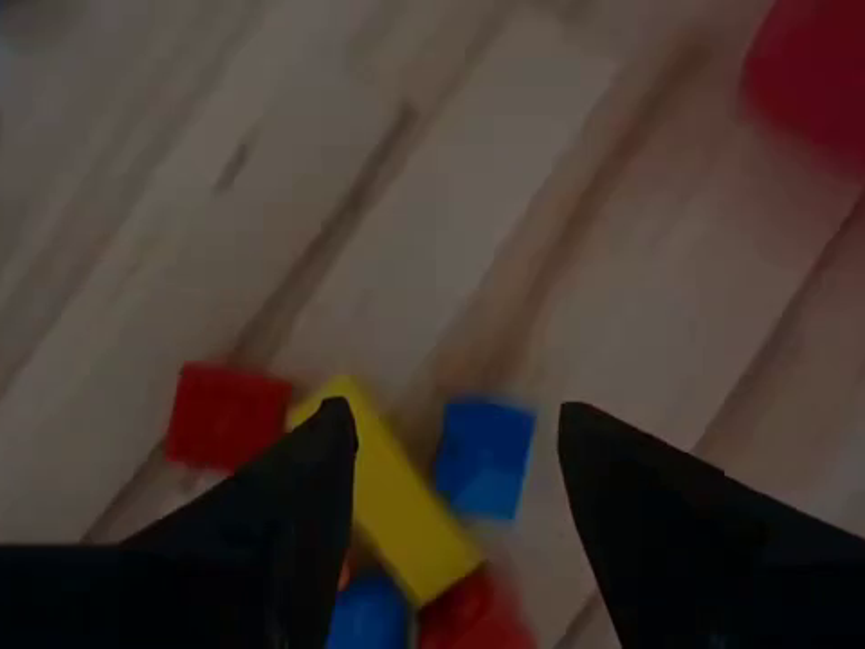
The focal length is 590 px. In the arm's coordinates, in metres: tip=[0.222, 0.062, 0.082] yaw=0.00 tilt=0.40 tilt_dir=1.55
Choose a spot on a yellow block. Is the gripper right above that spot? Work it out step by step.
Yellow block: at (429, 552)
Where the gripper would land: (443, 403)
Gap right in the image ≈ -0.004 m
Gap up in the image ≈ -0.046 m
Image right, in the arm's axes = (cos(yaw), sin(yaw)) = (cos(0.00), sin(0.00)) = (1.000, 0.000)
Image up, in the arm's axes = (-sin(yaw), cos(yaw)) = (0.000, 1.000)
Move = gap right × image right + gap up × image up = -0.004 × (1.000, 0.000) + (-0.046) × (0.000, 1.000) = (-0.004, -0.046) m
Goal = tip + move = (0.222, 0.062) + (-0.004, -0.046) = (0.218, 0.016) m
Length of the move = √((-0.004)² + (-0.046)²) = 0.046 m
Lined up (within 0.02 m)? 0.046 ≥ 0.02, so no
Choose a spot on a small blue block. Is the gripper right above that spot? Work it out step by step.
Small blue block: at (373, 612)
Where the gripper would land: (443, 403)
Gap right in the image ≈ -0.022 m
Gap up in the image ≈ -0.062 m
Image right, in the arm's axes = (cos(yaw), sin(yaw)) = (cos(0.00), sin(0.00)) = (1.000, 0.000)
Image up, in the arm's axes = (-sin(yaw), cos(yaw)) = (0.000, 1.000)
Move = gap right × image right + gap up × image up = -0.022 × (1.000, 0.000) + (-0.062) × (0.000, 1.000) = (-0.022, -0.062) m
Goal = tip + move = (0.222, 0.062) + (-0.022, -0.062) = (0.200, 0.000) m
Length of the move = √((-0.022)² + (-0.062)²) = 0.066 m
Lined up (within 0.02 m)? 0.066 ≥ 0.02, so no
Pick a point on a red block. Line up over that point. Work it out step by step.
Red block: at (229, 415)
Where the gripper would land: (443, 403)
Gap right in the image ≈ -0.066 m
Gap up in the image ≈ -0.003 m
Image right, in the arm's axes = (cos(yaw), sin(yaw)) = (cos(0.00), sin(0.00)) = (1.000, 0.000)
Image up, in the arm's axes = (-sin(yaw), cos(yaw)) = (0.000, 1.000)
Move = gap right × image right + gap up × image up = -0.066 × (1.000, 0.000) + (-0.003) × (0.000, 1.000) = (-0.066, -0.003) m
Goal = tip + move = (0.222, 0.062) + (-0.066, -0.003) = (0.156, 0.059) m
Length of the move = √((-0.066)² + (-0.003)²) = 0.066 m
Lined up to begin with (within 0.02 m)? 0.066 ≥ 0.02, so no
